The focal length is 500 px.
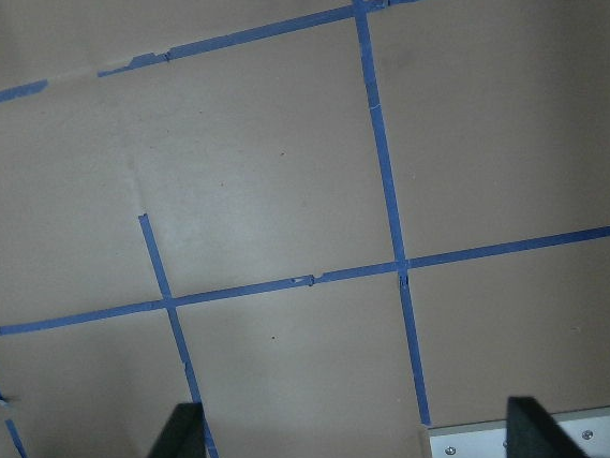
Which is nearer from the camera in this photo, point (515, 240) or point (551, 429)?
point (551, 429)

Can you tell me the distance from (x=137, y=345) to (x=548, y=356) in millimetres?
434

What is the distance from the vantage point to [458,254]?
484mm

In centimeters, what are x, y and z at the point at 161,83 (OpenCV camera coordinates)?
(-13.4, -13.7, 47.1)

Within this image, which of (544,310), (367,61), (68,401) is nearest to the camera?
(367,61)

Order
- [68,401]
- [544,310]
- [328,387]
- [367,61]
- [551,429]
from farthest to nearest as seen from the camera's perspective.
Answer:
[68,401], [328,387], [544,310], [367,61], [551,429]

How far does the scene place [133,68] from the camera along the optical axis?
470 mm

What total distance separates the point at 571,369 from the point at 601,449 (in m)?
0.099

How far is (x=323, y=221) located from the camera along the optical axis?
489mm

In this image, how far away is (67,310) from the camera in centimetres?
54.9

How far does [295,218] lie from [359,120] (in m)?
0.112

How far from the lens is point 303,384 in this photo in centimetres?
54.2

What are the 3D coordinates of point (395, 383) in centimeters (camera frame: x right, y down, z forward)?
(9.6, 16.5, 52.9)

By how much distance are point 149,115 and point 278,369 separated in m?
0.293

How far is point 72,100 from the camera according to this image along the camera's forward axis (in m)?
0.485

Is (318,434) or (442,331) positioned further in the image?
(318,434)

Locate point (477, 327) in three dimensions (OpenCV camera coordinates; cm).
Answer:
(17.5, 10.0, 50.2)

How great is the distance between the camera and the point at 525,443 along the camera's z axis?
0.428ft

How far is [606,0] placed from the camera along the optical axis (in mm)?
410

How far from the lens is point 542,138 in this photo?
446 millimetres

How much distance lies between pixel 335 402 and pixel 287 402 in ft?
0.171

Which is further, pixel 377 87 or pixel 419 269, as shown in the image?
pixel 419 269

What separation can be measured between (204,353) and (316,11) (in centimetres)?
36.4
